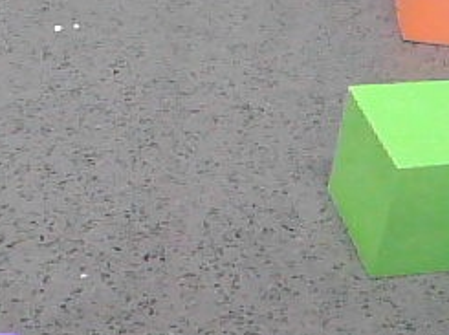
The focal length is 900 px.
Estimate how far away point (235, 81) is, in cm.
51.3
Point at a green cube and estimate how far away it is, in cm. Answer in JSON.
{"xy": [429, 162], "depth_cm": 36.1}
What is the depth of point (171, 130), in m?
0.470
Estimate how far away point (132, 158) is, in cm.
44.8
